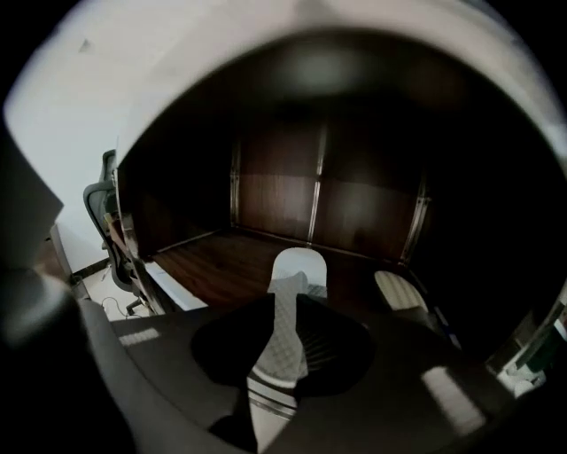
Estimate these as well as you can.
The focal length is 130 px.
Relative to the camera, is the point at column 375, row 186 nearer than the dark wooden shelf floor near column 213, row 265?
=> no
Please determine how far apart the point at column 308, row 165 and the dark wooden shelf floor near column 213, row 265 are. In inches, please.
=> 16.8 inches
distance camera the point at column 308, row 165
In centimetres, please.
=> 43.6 centimetres
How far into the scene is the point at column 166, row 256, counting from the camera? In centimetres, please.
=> 29.5 centimetres
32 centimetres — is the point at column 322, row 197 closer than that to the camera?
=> no
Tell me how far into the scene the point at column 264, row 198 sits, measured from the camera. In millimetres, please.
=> 528 millimetres
